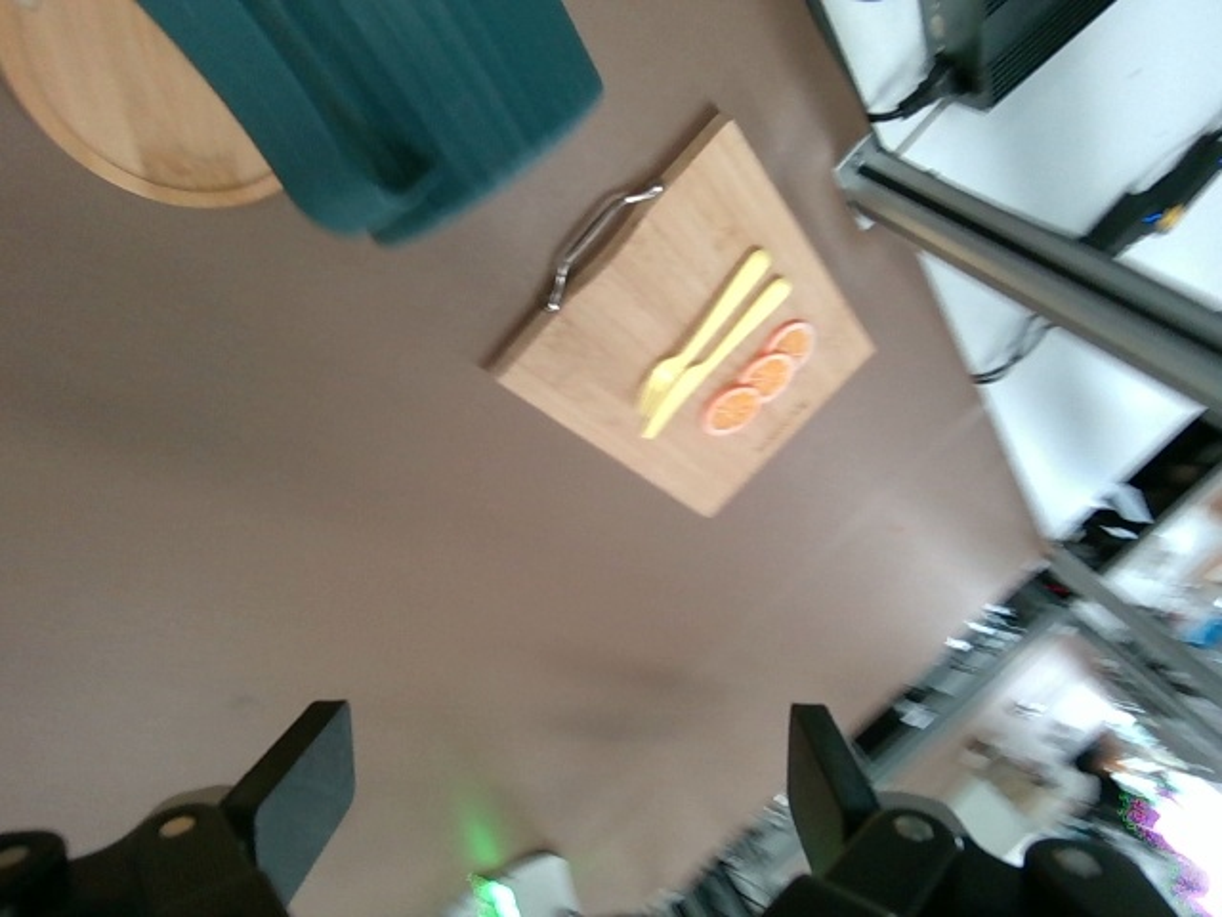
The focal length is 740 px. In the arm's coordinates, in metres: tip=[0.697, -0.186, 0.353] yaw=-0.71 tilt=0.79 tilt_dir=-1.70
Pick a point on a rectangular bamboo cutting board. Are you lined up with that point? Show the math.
Rectangular bamboo cutting board: at (583, 358)
Going straight down, the gripper lands at: (270, 206)
Gap right in the picture ≈ 0.178 m
Gap up in the picture ≈ -0.152 m
Picture right, in the arm's axes = (cos(yaw), sin(yaw)) = (cos(-0.71), sin(-0.71)) = (0.758, -0.652)
Picture up, in the arm's axes = (-sin(yaw), cos(yaw)) = (0.652, 0.758)
Move = gap right * picture right + gap up * picture up = 0.178 * (0.758, -0.652) + (-0.152) * (0.652, 0.758) = (0.036, -0.231) m
Target = tip + move = (0.697, -0.186) + (0.036, -0.231) = (0.733, -0.417) m
Distance to move = sqrt(0.036^2 + (-0.231)^2) = 0.234 m
Lined up (within 0.02 m)? 0.234 >= 0.02, so no
